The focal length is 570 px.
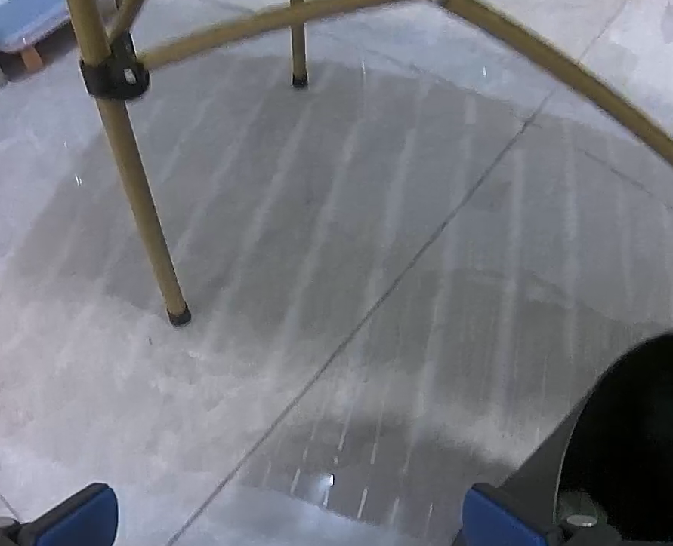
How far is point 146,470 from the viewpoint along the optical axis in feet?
1.614

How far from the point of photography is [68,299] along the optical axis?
60.5 cm

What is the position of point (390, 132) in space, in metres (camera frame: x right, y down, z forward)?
(0.076, -0.198, 0.773)

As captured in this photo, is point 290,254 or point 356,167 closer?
point 290,254

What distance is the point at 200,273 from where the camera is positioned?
2.057 feet

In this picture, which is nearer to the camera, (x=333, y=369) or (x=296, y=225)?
(x=333, y=369)

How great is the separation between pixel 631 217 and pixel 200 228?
1.867 ft

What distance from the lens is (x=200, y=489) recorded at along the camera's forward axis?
48.3 cm

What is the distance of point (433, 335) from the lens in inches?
23.04

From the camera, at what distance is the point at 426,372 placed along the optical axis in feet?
1.835

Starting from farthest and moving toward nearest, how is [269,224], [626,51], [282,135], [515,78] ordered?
[626,51]
[515,78]
[282,135]
[269,224]

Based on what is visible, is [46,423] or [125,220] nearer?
[46,423]

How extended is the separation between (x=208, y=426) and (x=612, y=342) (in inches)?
17.74

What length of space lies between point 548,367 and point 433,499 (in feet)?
0.634

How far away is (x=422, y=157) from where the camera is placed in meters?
0.743

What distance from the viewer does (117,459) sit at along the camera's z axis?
496 mm

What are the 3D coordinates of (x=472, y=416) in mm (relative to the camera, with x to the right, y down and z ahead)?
(136, 139, 533)

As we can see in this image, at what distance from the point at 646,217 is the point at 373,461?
0.516m

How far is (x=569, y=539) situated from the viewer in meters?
0.093

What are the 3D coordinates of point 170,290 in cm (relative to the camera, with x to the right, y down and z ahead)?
(-16.3, 1.5, 53.9)

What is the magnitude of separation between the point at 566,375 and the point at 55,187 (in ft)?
2.269

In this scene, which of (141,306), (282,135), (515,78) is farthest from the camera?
(515,78)

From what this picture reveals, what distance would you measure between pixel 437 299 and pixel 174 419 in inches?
12.06
